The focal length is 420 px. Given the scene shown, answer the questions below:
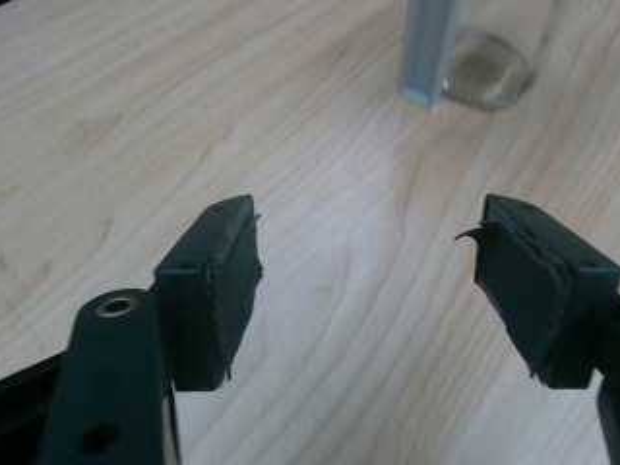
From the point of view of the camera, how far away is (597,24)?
0.862 ft

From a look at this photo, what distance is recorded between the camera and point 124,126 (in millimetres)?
250

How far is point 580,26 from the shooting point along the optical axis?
0.864ft

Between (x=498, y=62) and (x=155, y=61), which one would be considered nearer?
(x=498, y=62)

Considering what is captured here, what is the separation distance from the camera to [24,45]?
305 millimetres

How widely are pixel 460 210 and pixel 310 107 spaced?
10.6cm

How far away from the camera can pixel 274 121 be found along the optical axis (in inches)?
9.47

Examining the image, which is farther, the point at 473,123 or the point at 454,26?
the point at 473,123

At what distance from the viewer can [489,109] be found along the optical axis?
23.0 centimetres

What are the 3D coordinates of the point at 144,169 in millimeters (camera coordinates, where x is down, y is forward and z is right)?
(-34, 230, -88)

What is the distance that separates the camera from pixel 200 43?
0.289 metres

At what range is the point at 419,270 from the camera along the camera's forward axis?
18.1 centimetres

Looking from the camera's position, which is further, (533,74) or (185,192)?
(533,74)

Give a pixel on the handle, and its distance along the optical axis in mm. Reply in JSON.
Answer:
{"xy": [427, 49], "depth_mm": 197}

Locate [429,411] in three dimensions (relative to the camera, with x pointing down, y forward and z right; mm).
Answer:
(65, 150, 44)

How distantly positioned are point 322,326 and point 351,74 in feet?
0.529

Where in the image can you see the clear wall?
(493, 53)

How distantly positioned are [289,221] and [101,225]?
0.303ft
